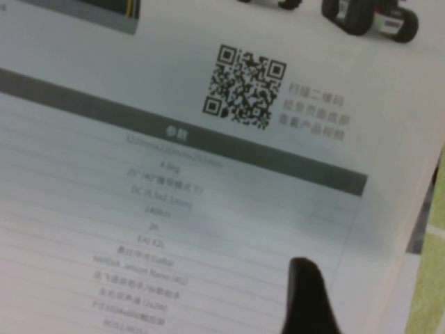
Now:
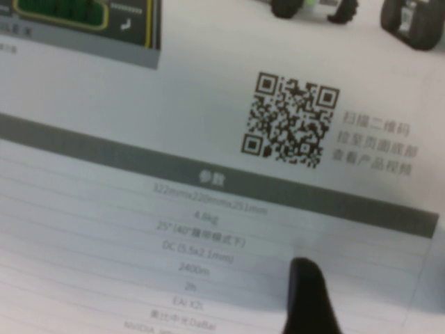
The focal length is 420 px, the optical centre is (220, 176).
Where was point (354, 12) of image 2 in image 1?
[300, 1]
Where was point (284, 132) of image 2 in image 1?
[240, 97]
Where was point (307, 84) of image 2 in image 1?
[260, 57]
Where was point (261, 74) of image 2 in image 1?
[222, 46]
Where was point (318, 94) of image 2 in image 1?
[268, 67]
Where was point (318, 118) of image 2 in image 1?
[268, 87]
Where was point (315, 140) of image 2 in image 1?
[265, 106]
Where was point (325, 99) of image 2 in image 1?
[274, 71]
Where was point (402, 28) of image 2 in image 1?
[339, 16]
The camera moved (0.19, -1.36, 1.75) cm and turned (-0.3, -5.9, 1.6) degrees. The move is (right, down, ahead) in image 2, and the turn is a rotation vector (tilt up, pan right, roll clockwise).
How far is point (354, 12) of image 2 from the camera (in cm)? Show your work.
In image 1: (300, 1)
Lens distortion: small
With the camera's turn undone = (300, 1) rotated by (0.3, 5.9, -1.6) degrees = (341, -9)
Parallax in y = -9 - 12 = -21 px
Pixels from centre = -9 - 176 = -185 px
Depth = (focal length * move down - pixels from centre * move ahead) / parallax = (420 * (-1.36) - (-185) * 1.75) / (-21) = (-571.2 - (-323.75)) / (-21) = -247.45 / (-21) = 11.8 cm
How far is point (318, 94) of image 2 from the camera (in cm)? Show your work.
In image 1: (268, 67)
Lens distortion: small
With the camera's turn undone = (268, 67) rotated by (0.3, 5.9, -1.6) degrees = (309, 61)
Parallax in y = 61 - 94 = -33 px
Pixels from centre = 61 - 176 = -115 px
Depth = (focal length * move down - pixels from centre * move ahead) / parallax = (420 * (-1.36) - (-115) * 1.75) / (-33) = (-571.2 - (-201.25)) / (-33) = -369.95 / (-33) = 11.2 cm
